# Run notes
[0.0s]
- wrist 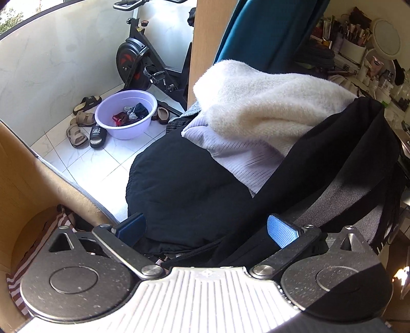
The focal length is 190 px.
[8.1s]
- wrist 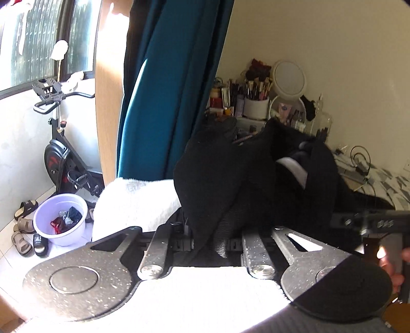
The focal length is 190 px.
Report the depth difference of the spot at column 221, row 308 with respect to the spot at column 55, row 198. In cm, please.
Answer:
-106.6 centimeters.
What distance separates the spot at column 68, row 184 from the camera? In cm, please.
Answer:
118.6 centimeters.
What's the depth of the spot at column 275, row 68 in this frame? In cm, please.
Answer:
81.9 centimeters.
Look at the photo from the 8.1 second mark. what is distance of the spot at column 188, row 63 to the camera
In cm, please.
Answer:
42.9 centimeters.
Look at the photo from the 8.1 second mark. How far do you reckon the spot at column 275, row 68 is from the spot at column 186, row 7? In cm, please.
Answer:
64.2 centimeters.
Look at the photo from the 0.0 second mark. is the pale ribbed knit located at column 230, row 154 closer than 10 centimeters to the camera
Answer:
No.
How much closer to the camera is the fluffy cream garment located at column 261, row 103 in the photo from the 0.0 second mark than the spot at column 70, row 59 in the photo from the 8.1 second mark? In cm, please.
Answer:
104.0 centimeters.
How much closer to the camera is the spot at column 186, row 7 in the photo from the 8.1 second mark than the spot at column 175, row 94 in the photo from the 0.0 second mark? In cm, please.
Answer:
89.2 centimeters.
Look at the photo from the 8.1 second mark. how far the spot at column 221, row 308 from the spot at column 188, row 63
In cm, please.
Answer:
49.4 centimeters.
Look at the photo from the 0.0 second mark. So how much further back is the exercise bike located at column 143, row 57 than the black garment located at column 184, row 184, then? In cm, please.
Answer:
76.1 centimeters.
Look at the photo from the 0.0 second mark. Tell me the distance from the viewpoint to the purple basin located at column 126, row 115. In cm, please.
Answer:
130.6 centimeters.
